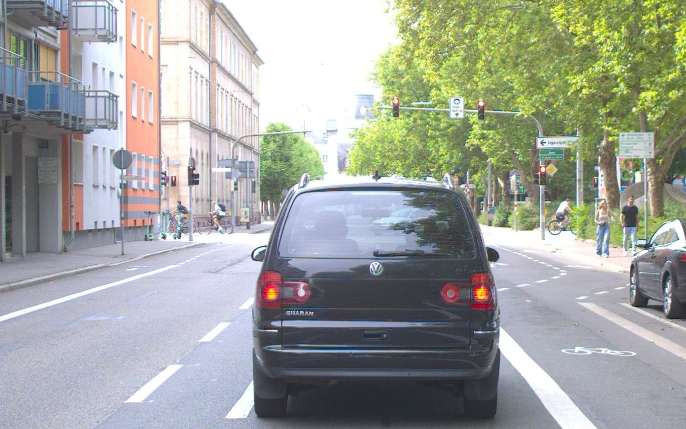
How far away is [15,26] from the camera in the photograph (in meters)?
43.5

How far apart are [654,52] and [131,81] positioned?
63.0ft

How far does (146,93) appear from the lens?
65574mm

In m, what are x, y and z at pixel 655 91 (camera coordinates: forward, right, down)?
(53.38, 9.73, -3.80)

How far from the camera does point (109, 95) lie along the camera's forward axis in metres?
52.5

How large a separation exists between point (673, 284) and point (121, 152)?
3704 centimetres

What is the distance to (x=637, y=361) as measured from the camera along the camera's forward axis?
17593 mm

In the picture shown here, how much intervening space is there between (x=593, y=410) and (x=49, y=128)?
3630 cm

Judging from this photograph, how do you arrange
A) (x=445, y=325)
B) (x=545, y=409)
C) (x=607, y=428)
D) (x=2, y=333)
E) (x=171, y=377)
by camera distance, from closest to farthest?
1. (x=445, y=325)
2. (x=607, y=428)
3. (x=545, y=409)
4. (x=171, y=377)
5. (x=2, y=333)

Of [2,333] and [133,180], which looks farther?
[133,180]

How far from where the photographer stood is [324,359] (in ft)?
36.9

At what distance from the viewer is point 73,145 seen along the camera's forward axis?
51.4 metres

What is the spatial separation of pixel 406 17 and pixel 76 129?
1834 cm

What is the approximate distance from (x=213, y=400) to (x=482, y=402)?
286 cm

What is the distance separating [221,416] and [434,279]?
83.3 inches

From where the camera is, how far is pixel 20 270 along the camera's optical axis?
38.3 metres

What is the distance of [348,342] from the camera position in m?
11.3

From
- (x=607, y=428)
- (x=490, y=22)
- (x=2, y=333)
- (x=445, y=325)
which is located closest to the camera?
(x=445, y=325)

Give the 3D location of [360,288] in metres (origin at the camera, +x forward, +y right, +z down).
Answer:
(11.36, 0.12, 0.49)

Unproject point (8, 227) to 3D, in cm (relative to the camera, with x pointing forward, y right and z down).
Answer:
(4292, -832, 31)

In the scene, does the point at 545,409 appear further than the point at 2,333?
No

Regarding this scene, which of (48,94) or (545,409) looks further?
(48,94)

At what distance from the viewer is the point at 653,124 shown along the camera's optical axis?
54.6 m
